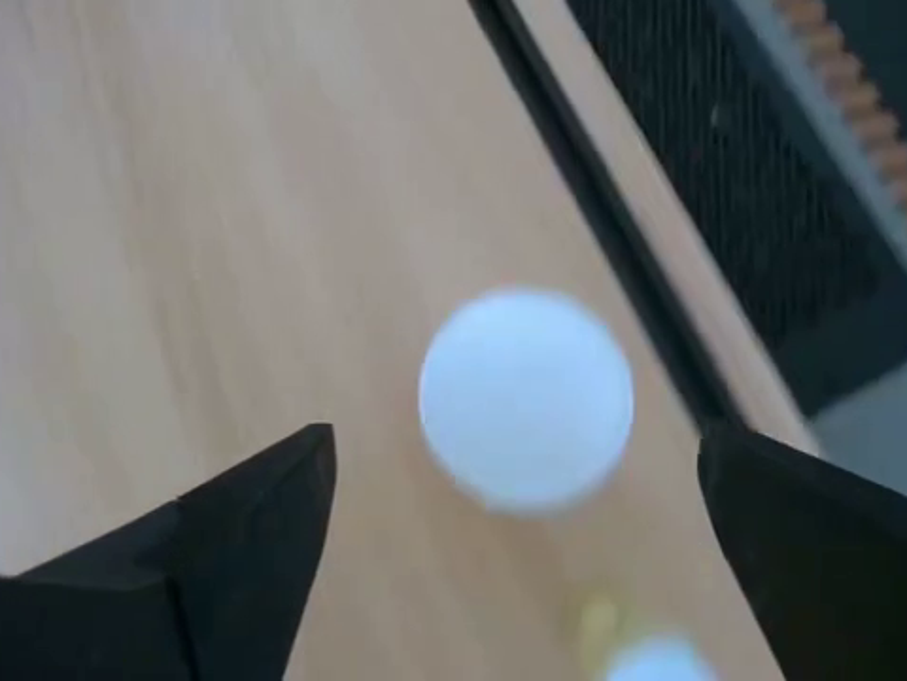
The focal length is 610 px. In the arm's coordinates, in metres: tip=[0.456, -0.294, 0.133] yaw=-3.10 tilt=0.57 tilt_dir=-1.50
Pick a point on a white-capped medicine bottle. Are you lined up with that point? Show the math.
White-capped medicine bottle: at (526, 396)
Spot straight below the gripper: (515, 449)
Offset right in the image ~ 0.002 m
Offset up in the image ~ 0.010 m
Image right, in the arm's axes = (cos(yaw), sin(yaw)) = (cos(-3.10), sin(-3.10)) = (-0.999, -0.042)
Image up, in the arm's axes = (-sin(yaw), cos(yaw)) = (0.042, -0.999)
Move = offset right * image right + offset up * image up = 0.002 * (-0.999, -0.042) + 0.010 * (0.042, -0.999) = (-0.002, -0.010) m
Target = tip + move = (0.456, -0.294) + (-0.002, -0.010) = (0.454, -0.304) m
Length of the move = sqrt((-0.002)**2 + (-0.010)**2) = 0.010 m
Lined up (within 0.02 m)? 0.010 < 0.02, so yes
